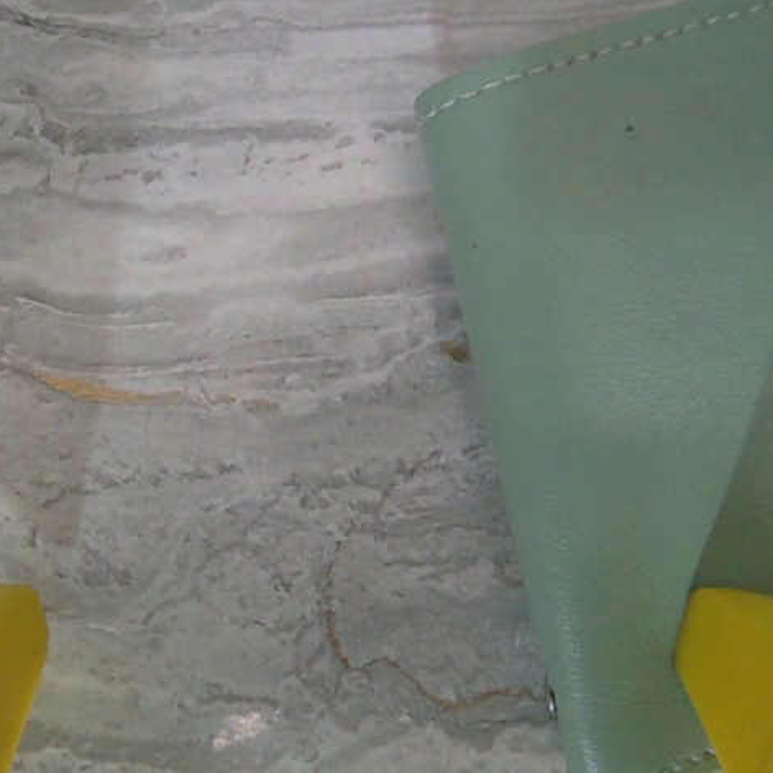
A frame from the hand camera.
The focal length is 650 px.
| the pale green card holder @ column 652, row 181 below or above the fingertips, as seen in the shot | above |
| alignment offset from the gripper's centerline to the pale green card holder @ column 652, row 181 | 0.037m right, then 0.059m up |
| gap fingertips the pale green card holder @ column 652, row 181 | 0.072m |
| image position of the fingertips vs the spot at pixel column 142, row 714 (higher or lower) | higher |
